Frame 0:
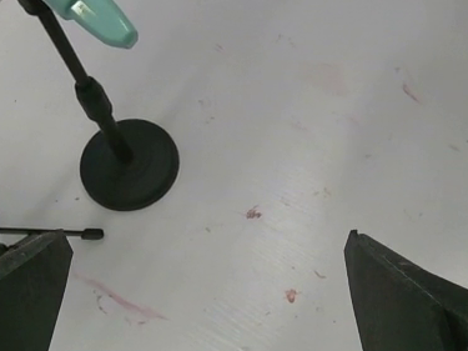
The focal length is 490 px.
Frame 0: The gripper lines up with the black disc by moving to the left.
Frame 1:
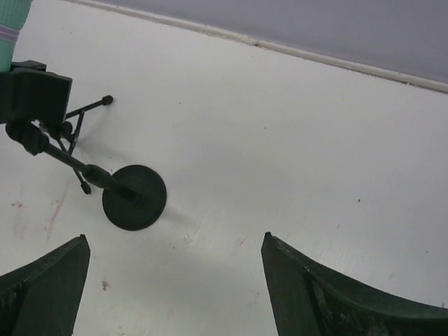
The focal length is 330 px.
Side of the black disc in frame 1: left.
